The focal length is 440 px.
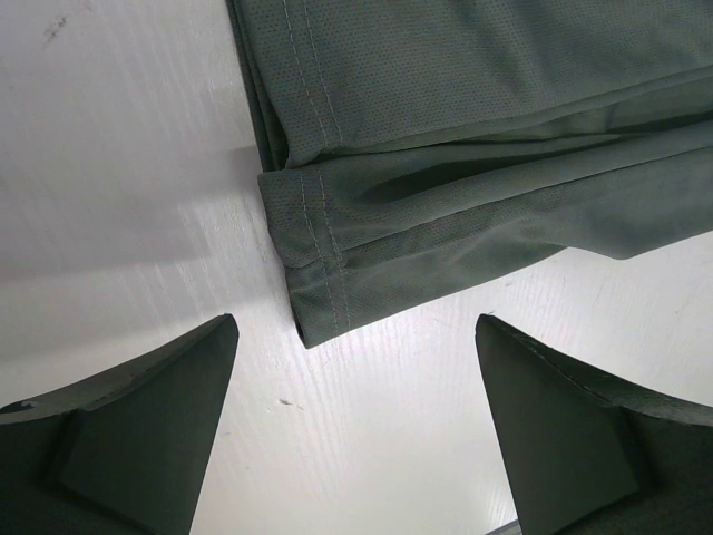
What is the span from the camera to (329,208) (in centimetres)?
14.9

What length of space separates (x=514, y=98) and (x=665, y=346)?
0.277m

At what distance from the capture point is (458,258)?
0.192m

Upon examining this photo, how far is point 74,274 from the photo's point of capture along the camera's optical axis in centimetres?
15.3

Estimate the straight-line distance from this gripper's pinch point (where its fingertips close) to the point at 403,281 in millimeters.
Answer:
52

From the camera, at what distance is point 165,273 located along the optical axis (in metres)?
0.165

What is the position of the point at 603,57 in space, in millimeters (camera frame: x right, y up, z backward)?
(101, 90, -179)

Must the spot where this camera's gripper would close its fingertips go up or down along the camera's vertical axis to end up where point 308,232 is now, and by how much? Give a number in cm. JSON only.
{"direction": "up", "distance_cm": 3.2}

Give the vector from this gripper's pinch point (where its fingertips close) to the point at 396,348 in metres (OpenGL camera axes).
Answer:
(0.021, -0.022, -0.082)

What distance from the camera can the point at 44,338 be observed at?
0.161 meters

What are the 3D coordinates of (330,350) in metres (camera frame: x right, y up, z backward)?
(-0.014, -0.037, -0.216)

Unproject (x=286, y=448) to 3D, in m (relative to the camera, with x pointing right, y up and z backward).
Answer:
(-0.041, -0.097, -0.244)

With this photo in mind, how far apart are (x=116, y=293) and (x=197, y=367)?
0.070m

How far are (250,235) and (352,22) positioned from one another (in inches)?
3.25

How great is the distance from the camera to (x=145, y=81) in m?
0.131

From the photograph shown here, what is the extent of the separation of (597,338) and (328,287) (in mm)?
219

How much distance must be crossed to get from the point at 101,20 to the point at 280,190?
6.6 centimetres

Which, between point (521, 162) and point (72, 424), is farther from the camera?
point (521, 162)

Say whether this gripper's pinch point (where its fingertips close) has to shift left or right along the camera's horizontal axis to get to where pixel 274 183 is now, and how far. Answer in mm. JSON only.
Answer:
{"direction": "left", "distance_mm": 26}

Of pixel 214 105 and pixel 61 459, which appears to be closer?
pixel 61 459

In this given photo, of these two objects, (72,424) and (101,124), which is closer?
(72,424)

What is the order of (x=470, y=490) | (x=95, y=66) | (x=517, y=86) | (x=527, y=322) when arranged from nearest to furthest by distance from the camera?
(x=95, y=66) → (x=517, y=86) → (x=527, y=322) → (x=470, y=490)

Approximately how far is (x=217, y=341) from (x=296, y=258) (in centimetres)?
4.2

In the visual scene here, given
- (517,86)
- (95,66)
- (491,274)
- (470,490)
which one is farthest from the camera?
(470,490)

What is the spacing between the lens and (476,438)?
312 millimetres

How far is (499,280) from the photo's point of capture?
0.231m

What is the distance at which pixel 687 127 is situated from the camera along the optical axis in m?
0.216
